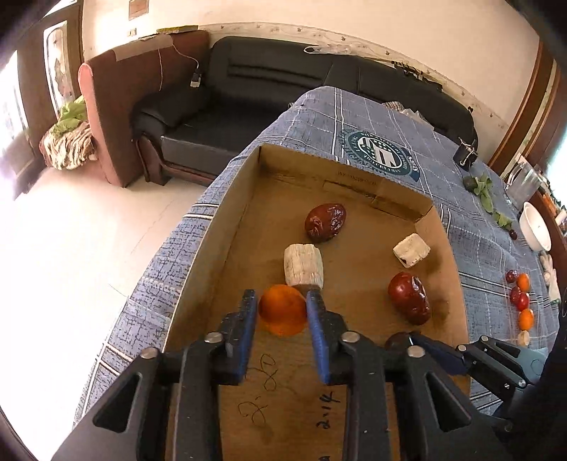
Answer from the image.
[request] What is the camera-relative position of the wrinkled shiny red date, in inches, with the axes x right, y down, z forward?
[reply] (3.8, 1.8, 5.5)
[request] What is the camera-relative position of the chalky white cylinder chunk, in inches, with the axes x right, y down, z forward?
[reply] (0.5, 0.7, 5.5)
